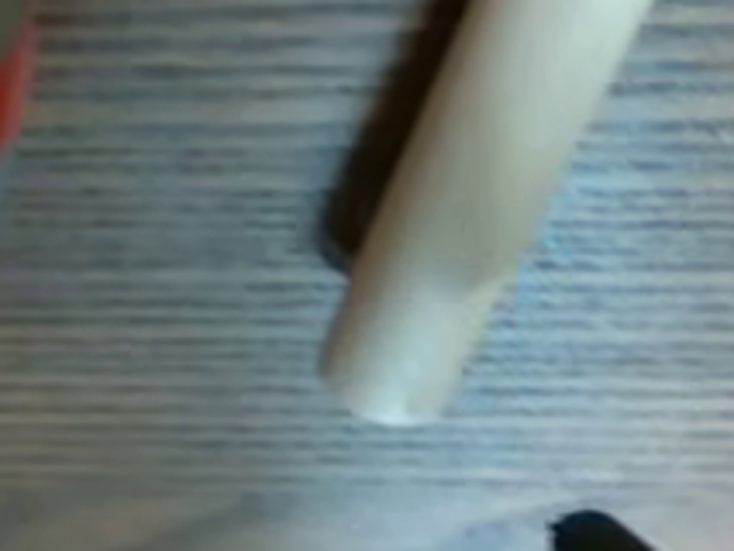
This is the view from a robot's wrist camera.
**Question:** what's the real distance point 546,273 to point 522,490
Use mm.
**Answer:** The distance from point 546,273 to point 522,490 is 38 millimeters.

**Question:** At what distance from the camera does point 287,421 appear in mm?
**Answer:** Point 287,421 appears at a camera distance of 150 millimeters.

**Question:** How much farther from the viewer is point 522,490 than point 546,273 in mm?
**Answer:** The extra depth of point 522,490 over point 546,273 is 24 millimeters.

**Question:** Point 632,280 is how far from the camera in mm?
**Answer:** Measured from the camera, point 632,280 is 135 millimeters away.

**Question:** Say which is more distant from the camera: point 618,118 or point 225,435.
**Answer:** Comparing point 225,435 and point 618,118, the more distant object is point 225,435.

